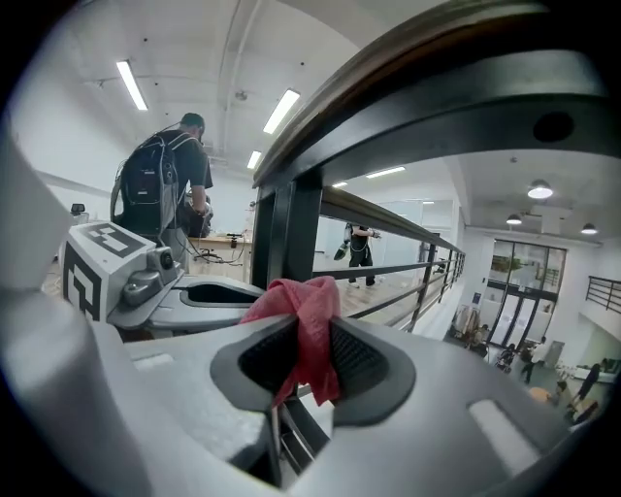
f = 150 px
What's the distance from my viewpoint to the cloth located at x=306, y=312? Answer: 0.100 meters.
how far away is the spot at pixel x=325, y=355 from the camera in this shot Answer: 0.094 meters.
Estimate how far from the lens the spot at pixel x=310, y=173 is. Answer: 0.134 meters.
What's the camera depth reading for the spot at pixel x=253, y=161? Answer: 3.535 meters.
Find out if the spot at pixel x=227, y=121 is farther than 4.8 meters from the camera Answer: No.
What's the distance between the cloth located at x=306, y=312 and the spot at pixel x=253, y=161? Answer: 4.459 meters.
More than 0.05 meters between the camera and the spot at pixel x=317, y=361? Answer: Yes.
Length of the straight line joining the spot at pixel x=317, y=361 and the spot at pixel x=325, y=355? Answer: 0.008 meters.
